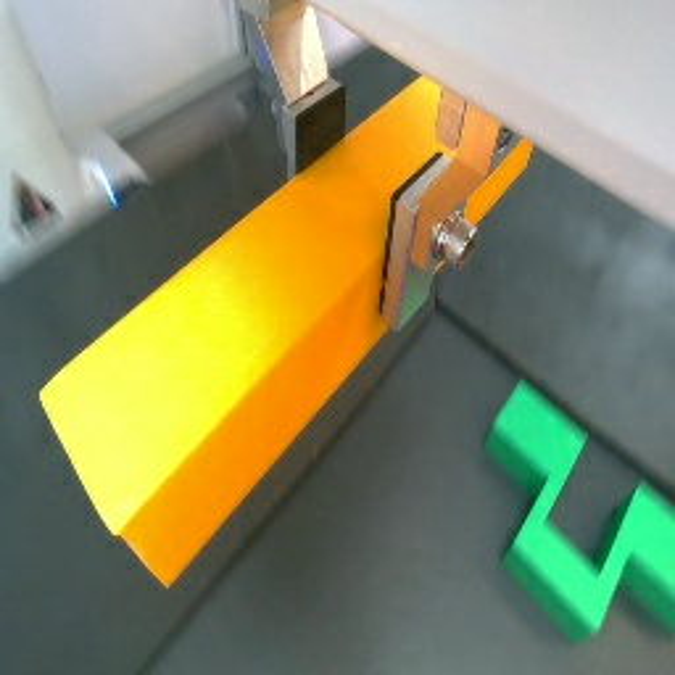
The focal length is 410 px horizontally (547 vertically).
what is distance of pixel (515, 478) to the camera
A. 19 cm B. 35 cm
B.
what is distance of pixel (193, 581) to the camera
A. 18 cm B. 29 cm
B.
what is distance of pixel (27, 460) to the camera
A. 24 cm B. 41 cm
A.
